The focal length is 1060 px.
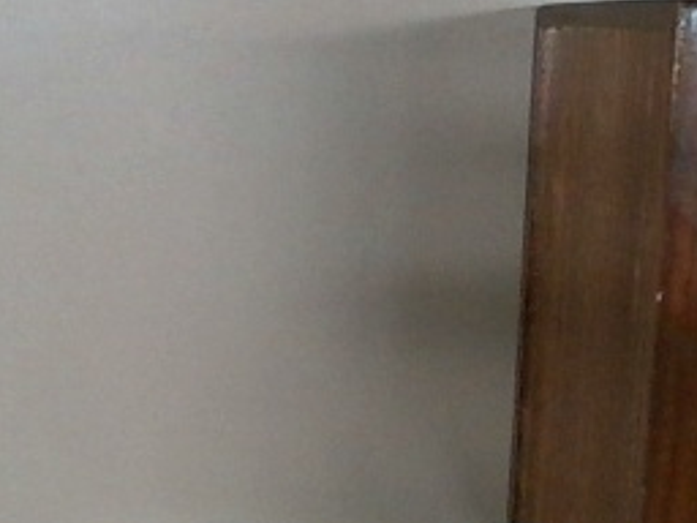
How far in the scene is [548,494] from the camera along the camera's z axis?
0.585m

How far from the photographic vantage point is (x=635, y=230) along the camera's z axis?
0.448 meters

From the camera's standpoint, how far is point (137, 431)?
642 millimetres

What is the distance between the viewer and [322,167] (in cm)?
61.5

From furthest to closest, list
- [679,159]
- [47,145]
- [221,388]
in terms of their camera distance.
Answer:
[221,388]
[47,145]
[679,159]

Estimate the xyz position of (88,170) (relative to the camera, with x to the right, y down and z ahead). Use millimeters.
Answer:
(-152, -53, 604)

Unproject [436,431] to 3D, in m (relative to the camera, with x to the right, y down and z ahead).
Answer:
(0.052, 0.102, 0.656)

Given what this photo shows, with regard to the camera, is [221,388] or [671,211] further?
[221,388]

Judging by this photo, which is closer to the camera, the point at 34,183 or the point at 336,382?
the point at 34,183

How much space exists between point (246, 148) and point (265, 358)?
127 mm

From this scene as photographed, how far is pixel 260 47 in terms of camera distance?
0.597m

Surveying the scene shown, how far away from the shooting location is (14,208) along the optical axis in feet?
1.988

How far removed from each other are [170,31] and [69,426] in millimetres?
246

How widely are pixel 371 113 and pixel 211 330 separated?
16.0 centimetres

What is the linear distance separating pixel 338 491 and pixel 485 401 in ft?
0.345

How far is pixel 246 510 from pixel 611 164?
0.320 metres

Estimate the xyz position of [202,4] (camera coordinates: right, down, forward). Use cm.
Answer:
(-8.3, -14.7, 58.9)

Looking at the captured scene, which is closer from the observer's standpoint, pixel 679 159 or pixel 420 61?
pixel 679 159

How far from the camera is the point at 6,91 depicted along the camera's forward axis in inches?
23.26

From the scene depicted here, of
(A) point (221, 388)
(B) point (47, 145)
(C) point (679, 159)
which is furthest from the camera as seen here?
(A) point (221, 388)

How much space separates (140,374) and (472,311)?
20.2cm

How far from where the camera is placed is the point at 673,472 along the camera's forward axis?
440 millimetres

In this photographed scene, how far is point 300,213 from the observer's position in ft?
2.033
